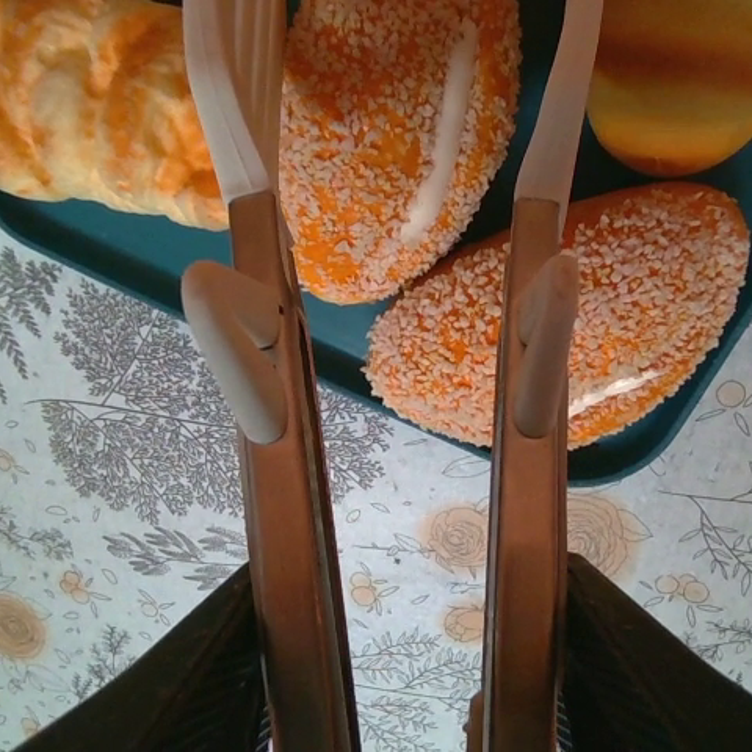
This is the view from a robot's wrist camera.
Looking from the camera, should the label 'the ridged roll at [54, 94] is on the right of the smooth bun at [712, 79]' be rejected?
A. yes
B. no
A. yes
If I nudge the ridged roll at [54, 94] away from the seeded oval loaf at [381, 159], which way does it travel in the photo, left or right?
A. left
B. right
A. left
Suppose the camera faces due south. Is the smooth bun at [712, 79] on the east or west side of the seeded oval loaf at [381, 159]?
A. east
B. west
B. west
